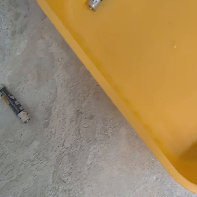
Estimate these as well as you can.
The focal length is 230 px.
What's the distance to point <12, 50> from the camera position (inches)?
~10.1in
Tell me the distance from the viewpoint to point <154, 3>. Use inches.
~9.2in
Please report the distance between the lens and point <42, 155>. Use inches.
~9.5in
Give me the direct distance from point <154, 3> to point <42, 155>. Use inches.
~7.1in
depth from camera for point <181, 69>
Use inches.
~8.9in
